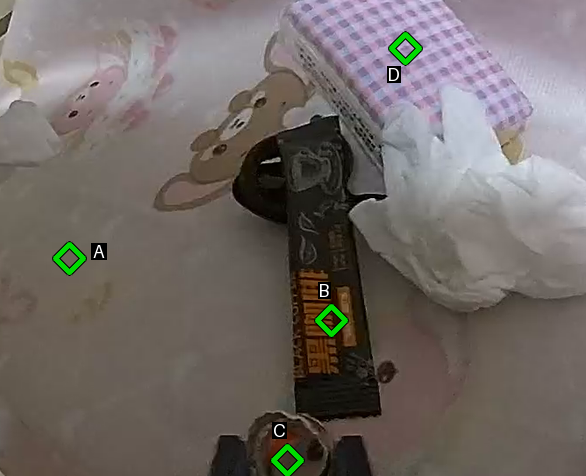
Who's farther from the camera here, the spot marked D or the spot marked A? the spot marked A
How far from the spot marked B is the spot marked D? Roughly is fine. 88 mm
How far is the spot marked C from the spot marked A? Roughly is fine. 116 mm
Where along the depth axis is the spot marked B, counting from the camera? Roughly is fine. 142 mm
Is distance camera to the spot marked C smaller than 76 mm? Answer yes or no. no
